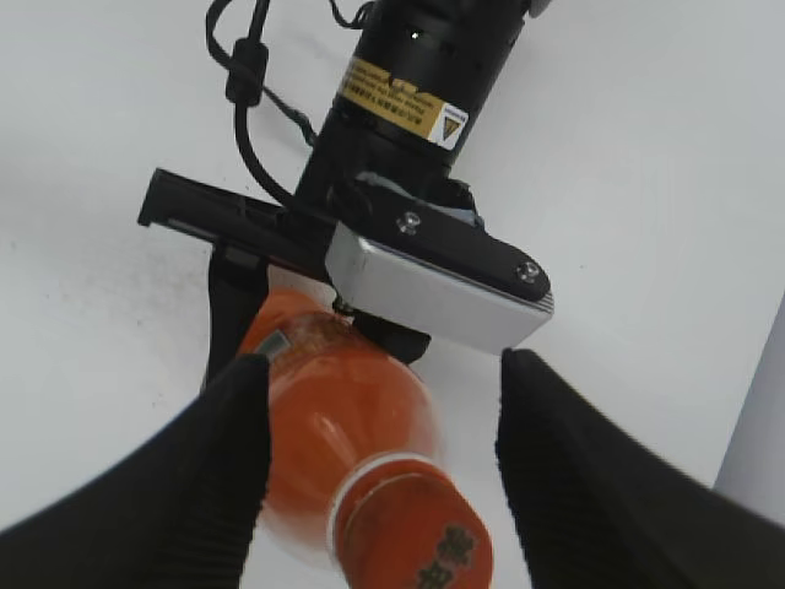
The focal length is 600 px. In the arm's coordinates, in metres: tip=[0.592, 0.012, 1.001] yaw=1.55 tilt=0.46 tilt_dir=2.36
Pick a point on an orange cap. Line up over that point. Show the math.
Orange cap: at (417, 540)
Where the gripper would land: (346, 362)
Error right in the image ≈ 0.000 m
Error up in the image ≈ -0.023 m
Image right, in the arm's axes = (cos(yaw), sin(yaw)) = (cos(1.55), sin(1.55)) = (0.021, 1.000)
Image up, in the arm's axes = (-sin(yaw), cos(yaw)) = (-1.000, 0.021)
Move = error right × image right + error up × image up = 0.000 × (0.021, 1.000) + (-0.023) × (-1.000, 0.021) = (0.023, 0.000) m
Goal = tip + move = (0.592, 0.012) + (0.023, 0.000) = (0.615, 0.012) m
Length of the move = √(0.023² + 0.000²) = 0.023 m
Lined up already (within 0.02 m)? 0.023 ≥ 0.02, so no
